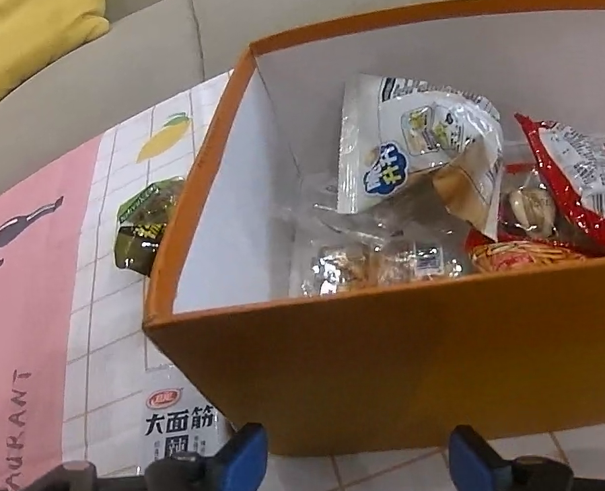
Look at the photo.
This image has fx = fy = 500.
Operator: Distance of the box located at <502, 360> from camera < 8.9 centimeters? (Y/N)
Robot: N
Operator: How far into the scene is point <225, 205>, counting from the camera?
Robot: 23.3 centimeters
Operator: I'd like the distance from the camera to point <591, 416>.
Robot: 18.1 centimeters
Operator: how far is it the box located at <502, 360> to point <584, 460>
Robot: 8.3 centimeters
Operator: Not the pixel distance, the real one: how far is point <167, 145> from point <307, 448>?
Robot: 36.7 centimeters
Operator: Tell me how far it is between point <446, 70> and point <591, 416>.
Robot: 21.9 centimeters
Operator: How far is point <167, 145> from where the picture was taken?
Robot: 49.5 centimeters
